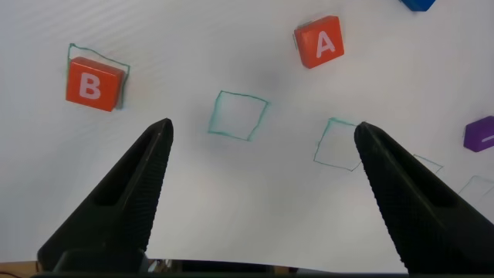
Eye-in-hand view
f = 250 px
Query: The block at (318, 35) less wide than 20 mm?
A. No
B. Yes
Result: A. No
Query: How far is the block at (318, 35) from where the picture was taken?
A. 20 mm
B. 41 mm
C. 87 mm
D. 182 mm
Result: D. 182 mm
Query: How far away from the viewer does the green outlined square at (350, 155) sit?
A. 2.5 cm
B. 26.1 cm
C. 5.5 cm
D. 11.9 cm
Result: B. 26.1 cm
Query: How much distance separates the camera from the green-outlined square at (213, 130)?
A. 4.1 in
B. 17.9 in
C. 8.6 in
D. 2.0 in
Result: C. 8.6 in
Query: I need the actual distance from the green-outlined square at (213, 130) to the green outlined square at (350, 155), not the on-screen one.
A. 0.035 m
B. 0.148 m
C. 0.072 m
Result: B. 0.148 m
